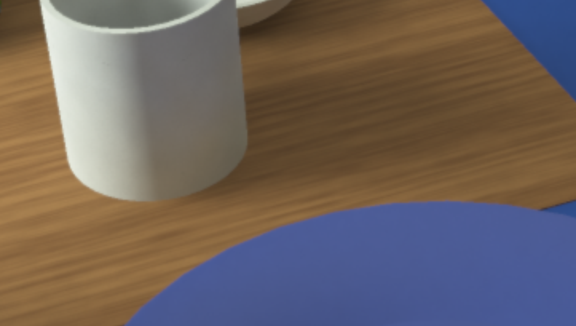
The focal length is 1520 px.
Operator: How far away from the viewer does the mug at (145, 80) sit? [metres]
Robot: 0.559 m
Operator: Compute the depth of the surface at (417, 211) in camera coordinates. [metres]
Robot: 0.556 m
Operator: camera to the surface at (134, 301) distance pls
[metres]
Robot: 0.547 m
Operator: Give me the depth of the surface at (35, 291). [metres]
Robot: 0.554 m
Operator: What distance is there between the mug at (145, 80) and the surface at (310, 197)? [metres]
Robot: 0.081 m
